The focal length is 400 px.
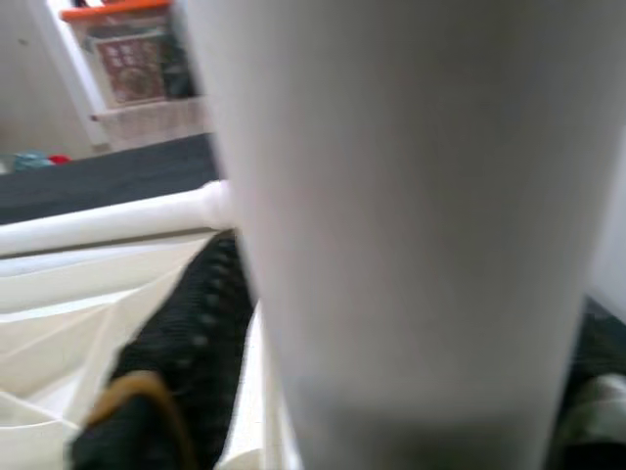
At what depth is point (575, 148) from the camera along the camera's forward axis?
4.9 centimetres

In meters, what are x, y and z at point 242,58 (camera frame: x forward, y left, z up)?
(0.048, 0.009, 0.021)

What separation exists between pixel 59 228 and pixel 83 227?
0.021m

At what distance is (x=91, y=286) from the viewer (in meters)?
0.301

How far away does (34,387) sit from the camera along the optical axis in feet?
0.754

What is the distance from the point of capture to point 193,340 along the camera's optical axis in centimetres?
6.5

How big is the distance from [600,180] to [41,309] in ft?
1.133

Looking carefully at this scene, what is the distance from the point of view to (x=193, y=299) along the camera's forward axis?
6.9 centimetres

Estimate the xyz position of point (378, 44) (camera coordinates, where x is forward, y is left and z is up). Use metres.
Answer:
(0.044, -0.007, 0.021)

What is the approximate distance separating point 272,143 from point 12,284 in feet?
1.108

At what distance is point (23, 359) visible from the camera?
23.6cm

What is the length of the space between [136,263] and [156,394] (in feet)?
0.884

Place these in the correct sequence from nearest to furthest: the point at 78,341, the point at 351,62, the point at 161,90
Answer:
1. the point at 351,62
2. the point at 78,341
3. the point at 161,90

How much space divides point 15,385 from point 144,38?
3.206ft

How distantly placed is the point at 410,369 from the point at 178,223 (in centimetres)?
30.3

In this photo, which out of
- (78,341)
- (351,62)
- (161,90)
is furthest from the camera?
(161,90)

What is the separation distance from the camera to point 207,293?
0.071 metres

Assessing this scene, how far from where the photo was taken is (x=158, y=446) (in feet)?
0.199

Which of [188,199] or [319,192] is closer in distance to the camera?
[319,192]

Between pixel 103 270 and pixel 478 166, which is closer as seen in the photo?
pixel 478 166

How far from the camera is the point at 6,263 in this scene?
12.44 inches

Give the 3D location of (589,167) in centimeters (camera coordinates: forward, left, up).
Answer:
(5.1, -3.6, 0.8)
